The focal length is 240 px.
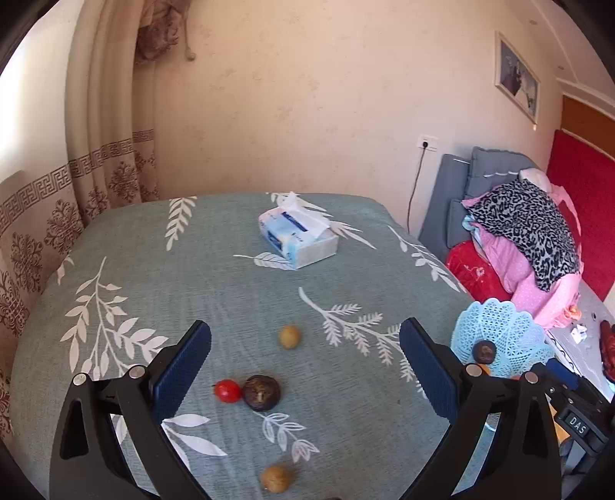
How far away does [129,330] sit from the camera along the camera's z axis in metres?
0.240

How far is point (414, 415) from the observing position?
0.204 metres

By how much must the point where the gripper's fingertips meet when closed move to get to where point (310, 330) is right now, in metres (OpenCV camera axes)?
(0.007, 0.065, 0.166)

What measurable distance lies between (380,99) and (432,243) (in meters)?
1.027

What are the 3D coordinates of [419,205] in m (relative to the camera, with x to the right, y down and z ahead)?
(0.798, -0.338, 1.493)

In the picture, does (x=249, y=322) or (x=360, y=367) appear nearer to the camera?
(x=360, y=367)

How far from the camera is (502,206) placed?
3.630ft

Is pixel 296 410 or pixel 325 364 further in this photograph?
pixel 325 364

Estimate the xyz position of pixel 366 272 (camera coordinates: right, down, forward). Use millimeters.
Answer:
(107, 31, 401)

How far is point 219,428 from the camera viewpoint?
0.178 m

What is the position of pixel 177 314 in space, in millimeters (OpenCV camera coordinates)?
(-174, 81, 282)

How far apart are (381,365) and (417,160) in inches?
55.24

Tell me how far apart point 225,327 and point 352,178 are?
115.8cm

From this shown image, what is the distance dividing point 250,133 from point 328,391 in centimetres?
106.8

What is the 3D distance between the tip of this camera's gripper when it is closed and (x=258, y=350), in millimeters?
165

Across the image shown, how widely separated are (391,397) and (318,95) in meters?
1.175

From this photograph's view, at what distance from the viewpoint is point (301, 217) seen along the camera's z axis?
16.32 inches

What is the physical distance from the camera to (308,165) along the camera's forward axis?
114.6cm

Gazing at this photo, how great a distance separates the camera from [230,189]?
3.608 feet

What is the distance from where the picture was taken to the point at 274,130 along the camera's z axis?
100.0 cm

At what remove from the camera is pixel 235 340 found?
10.63 inches

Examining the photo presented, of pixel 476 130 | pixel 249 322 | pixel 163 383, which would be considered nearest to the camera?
pixel 163 383

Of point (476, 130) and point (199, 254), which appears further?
point (476, 130)

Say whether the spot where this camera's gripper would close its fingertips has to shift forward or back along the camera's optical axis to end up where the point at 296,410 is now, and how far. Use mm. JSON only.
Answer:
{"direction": "forward", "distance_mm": 79}

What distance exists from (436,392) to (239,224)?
0.451 meters

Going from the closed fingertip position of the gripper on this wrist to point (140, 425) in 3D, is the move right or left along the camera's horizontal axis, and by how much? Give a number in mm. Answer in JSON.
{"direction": "left", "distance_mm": 42}

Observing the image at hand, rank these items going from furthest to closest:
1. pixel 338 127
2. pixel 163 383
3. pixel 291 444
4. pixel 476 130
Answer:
pixel 476 130, pixel 338 127, pixel 291 444, pixel 163 383
